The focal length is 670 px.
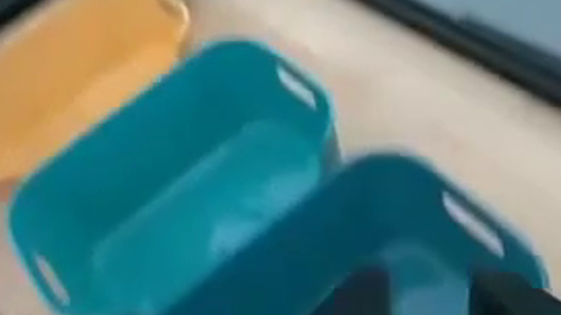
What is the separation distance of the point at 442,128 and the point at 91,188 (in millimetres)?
252

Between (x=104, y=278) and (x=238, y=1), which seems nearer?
(x=104, y=278)

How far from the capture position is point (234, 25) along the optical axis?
2.096 feet

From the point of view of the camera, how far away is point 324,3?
2.011 ft

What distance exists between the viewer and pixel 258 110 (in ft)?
1.69

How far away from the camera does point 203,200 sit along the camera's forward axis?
1.649 feet

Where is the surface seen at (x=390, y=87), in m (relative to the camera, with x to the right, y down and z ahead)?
(0.087, -0.055, 0.515)

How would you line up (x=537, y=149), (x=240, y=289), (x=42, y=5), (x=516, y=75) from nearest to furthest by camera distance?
1. (x=240, y=289)
2. (x=537, y=149)
3. (x=516, y=75)
4. (x=42, y=5)

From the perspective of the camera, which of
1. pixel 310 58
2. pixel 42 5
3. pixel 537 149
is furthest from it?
pixel 42 5

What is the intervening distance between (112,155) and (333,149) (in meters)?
0.17

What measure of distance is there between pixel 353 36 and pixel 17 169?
307 millimetres

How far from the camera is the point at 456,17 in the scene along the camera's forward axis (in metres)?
0.52

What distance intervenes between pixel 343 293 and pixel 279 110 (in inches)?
16.41

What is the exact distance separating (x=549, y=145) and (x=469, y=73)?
94mm

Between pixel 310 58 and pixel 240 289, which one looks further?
pixel 310 58

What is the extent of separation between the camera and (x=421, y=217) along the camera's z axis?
387 mm

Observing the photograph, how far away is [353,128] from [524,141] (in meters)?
0.13

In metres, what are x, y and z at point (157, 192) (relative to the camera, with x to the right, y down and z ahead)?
(-0.089, 0.026, 0.515)

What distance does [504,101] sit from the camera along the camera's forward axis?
0.47m

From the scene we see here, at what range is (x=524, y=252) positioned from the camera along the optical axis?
0.30 m

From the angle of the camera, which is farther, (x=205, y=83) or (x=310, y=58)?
(x=310, y=58)

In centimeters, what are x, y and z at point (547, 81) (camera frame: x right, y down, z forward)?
(18.7, -5.4, 44.9)

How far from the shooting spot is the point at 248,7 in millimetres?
650
